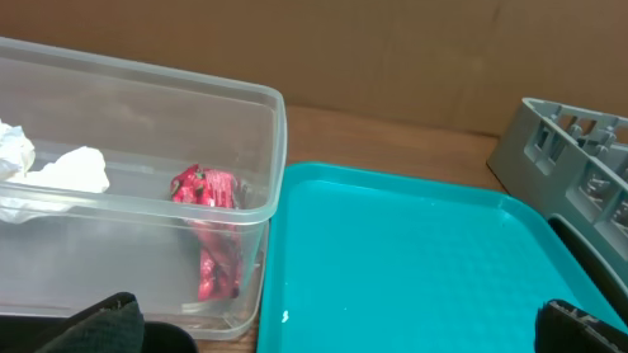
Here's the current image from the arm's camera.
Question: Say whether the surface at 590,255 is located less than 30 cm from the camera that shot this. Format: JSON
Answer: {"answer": false}

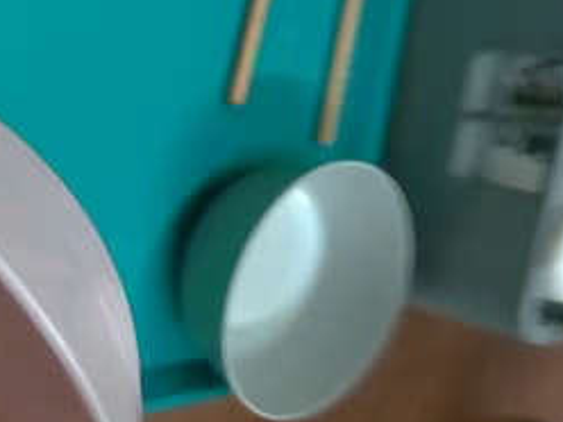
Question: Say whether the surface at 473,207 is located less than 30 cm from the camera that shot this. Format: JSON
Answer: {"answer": false}

